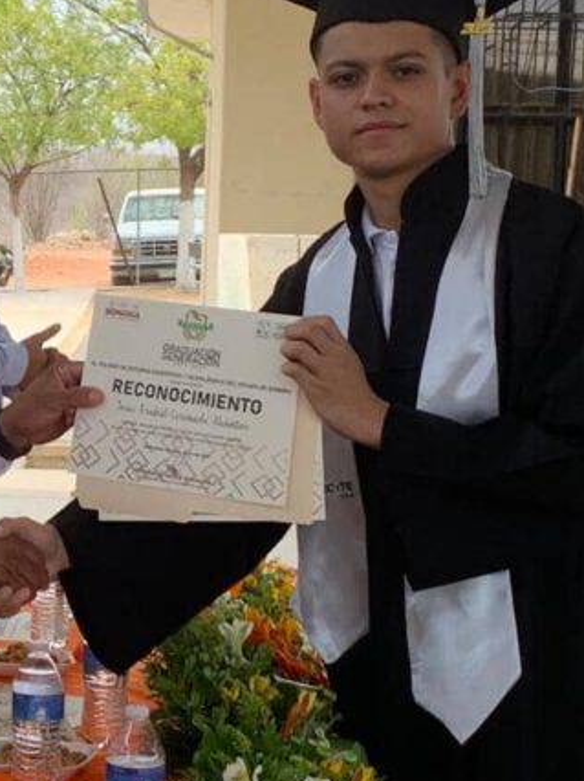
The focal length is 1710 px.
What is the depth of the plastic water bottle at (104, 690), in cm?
352.9
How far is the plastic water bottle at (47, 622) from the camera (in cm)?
427.7
